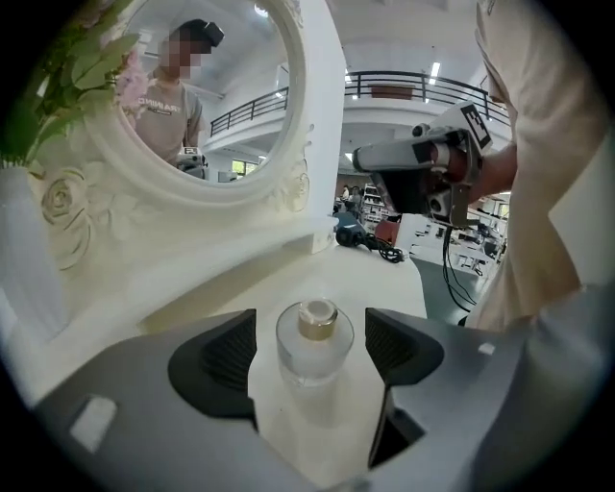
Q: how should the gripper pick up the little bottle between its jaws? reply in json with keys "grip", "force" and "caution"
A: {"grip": "close both jaws evenly around the sides of the clear body", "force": "gentle but firm", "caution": "it may be glass, so lift it slowly and keep it upright"}
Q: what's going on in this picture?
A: a gripper's two dark jaws are on either side of a small clear bottle on a white dressing table with an oval mirror, while a person holding another gripper device stands nearby and shows up in the reflection.
Q: Give me the range from the camera to the small container at (312, 339). Use mm. Just the number.
A: 101
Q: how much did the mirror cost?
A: i can't tell what the mirror cost from a photo.
